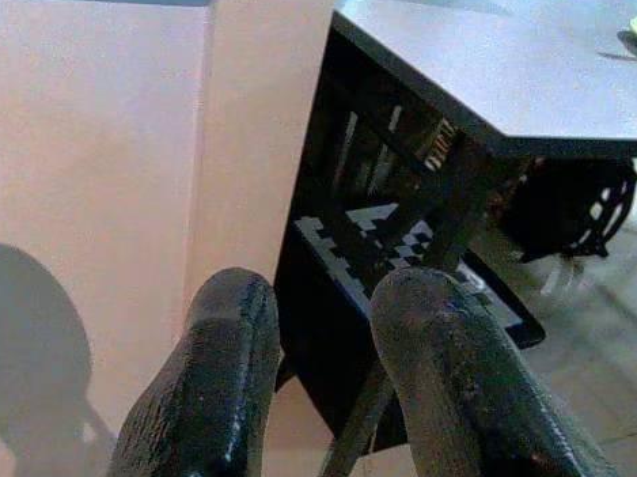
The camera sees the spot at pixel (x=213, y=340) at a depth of 7.4 cm.
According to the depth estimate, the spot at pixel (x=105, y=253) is 50.5 cm from the camera.
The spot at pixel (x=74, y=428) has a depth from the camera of 64.9 cm.
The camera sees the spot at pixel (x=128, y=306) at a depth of 55.6 cm.
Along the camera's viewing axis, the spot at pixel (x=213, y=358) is 7.0 cm out.
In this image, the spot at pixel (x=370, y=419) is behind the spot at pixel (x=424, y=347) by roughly 57.2 cm.
